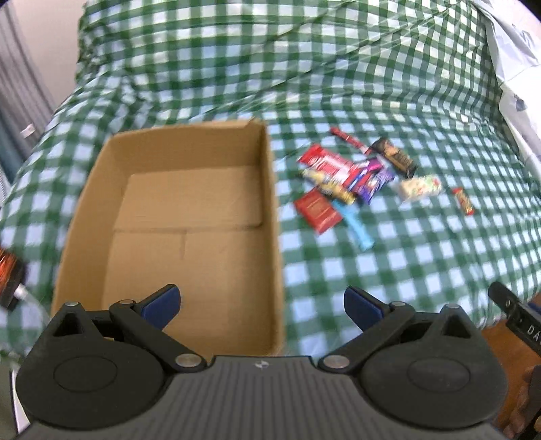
**Question:** Tell me which of the point at (262,150) and the point at (237,296) sits nearer to the lens.
**Answer:** The point at (237,296)

**Question:** I wonder if the point at (143,158) is further away from the camera than the point at (295,143). (Y/N)
**Answer:** N

**Question:** I'd like the distance from the camera to the point at (331,246). Round it.
**Answer:** 39 centimetres

**Question:** distance camera the point at (201,259)
Round it.
**Answer:** 36 centimetres

